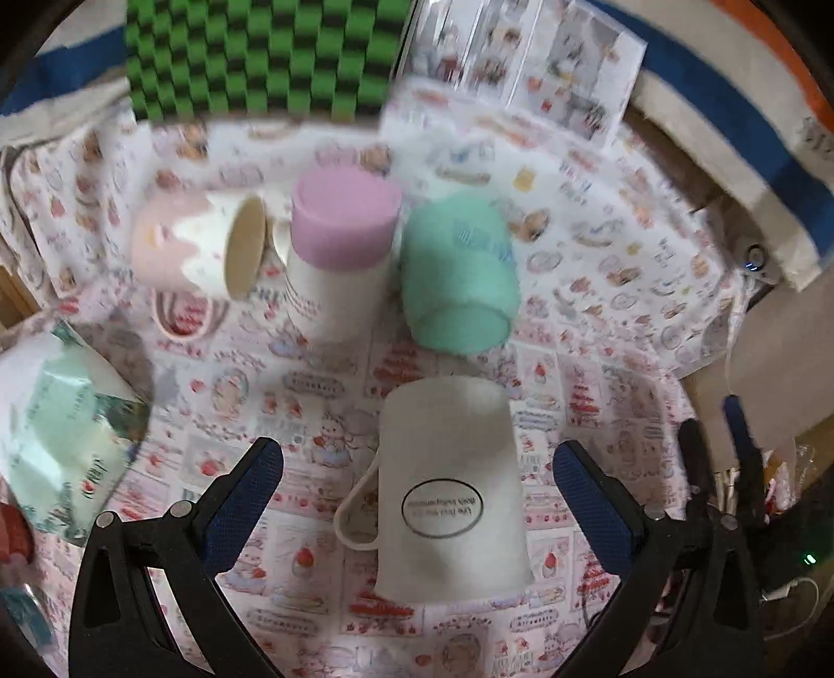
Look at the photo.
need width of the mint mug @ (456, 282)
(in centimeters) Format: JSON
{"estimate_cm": 8.3}
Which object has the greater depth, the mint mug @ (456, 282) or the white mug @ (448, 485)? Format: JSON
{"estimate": "mint mug"}
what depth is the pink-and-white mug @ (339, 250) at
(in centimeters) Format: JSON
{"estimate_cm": 16.9}
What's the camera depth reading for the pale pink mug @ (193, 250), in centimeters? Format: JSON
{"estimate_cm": 16.6}
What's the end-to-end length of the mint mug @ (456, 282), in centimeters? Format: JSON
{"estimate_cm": 12.2}
